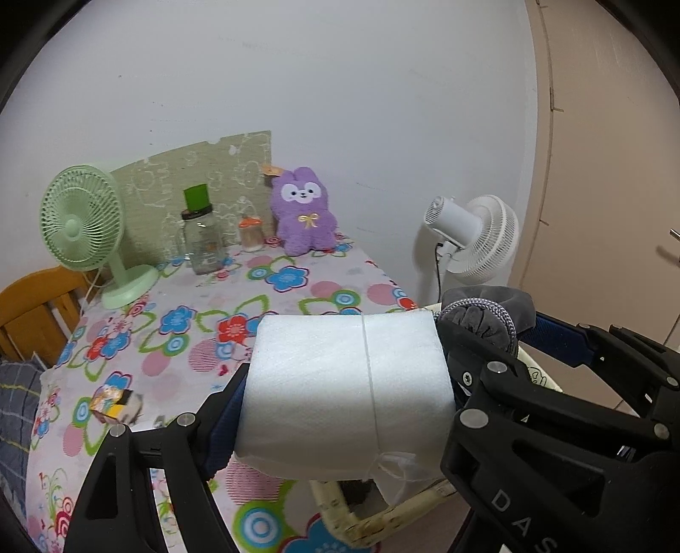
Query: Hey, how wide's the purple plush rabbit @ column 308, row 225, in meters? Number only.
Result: 0.121
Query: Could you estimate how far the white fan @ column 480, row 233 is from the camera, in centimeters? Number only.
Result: 65.7
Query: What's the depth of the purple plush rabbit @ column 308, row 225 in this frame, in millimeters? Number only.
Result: 550
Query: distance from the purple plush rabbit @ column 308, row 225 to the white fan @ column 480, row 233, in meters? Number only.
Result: 0.479
